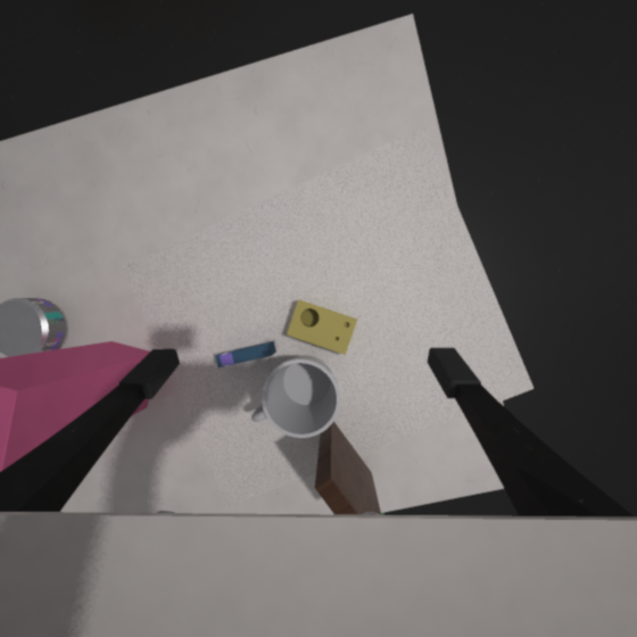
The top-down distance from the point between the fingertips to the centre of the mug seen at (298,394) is 8.7 cm.
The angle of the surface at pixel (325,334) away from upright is 90°.
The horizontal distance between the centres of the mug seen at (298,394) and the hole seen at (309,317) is 9.1 cm.
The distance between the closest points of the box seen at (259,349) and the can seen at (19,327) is 23.3 cm.
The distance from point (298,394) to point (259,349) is 8.7 cm.
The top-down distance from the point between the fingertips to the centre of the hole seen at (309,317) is 1.9 cm.
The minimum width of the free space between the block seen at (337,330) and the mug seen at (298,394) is 1.6 cm.
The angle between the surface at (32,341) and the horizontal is 1°.
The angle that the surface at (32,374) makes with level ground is 90°.
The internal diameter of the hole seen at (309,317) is 2.5 cm.
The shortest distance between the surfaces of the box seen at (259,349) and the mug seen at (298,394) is 1.8 cm.
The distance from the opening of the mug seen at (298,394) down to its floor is 7.2 cm.
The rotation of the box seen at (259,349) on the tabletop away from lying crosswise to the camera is 13°.
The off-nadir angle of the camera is 4°.
